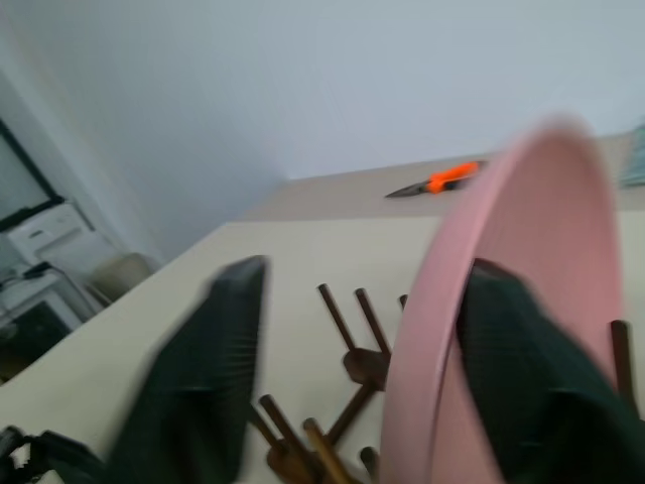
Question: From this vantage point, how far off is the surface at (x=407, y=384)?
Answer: 81 mm

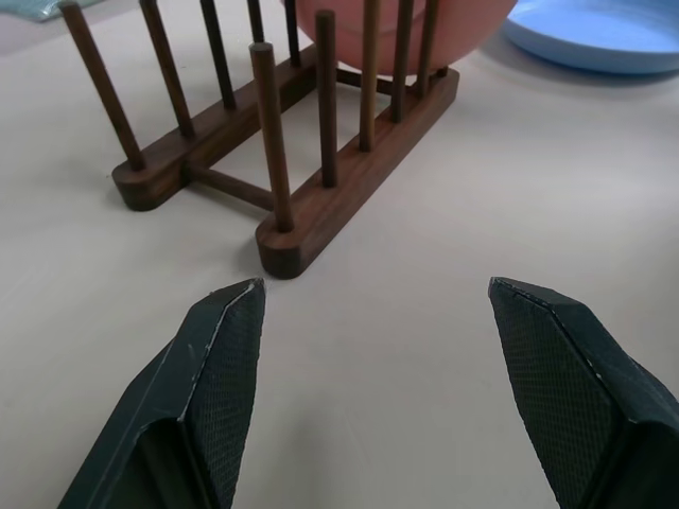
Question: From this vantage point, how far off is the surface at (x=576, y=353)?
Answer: 68 mm

